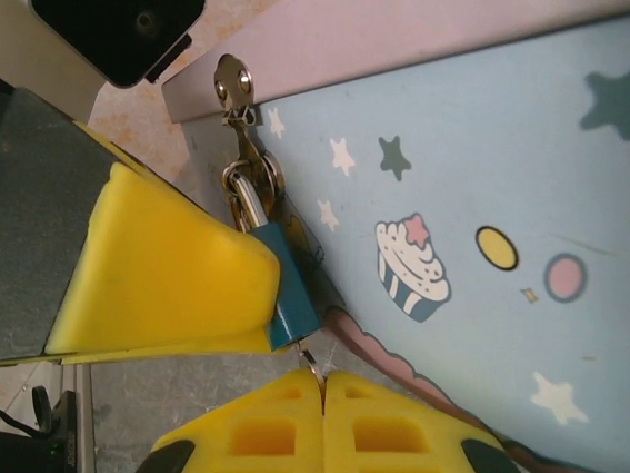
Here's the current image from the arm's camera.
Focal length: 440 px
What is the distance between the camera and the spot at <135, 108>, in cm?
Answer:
63.8 centimetres or so.
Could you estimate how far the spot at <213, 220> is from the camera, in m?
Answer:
Roughly 0.083 metres.
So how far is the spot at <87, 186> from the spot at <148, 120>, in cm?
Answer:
They're about 63.0 centimetres apart.
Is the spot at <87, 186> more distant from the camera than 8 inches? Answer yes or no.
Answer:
No.
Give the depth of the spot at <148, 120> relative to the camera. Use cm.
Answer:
Around 65.0 centimetres.
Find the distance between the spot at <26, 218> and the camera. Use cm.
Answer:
I'd estimate 8.0 centimetres.
